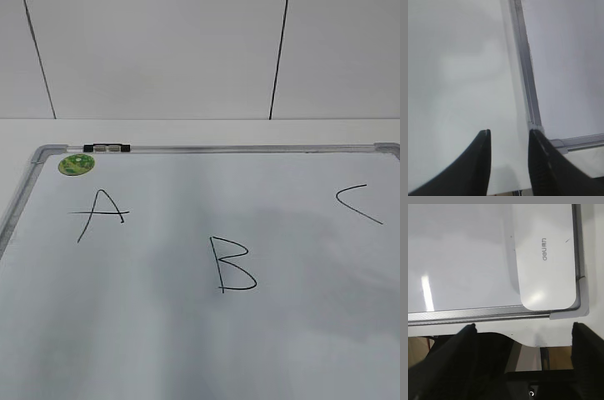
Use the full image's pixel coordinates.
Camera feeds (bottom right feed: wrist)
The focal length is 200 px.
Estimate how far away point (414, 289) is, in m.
0.271
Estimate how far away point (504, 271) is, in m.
0.253
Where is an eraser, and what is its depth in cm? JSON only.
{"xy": [547, 265], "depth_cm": 21.2}
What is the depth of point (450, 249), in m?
0.257
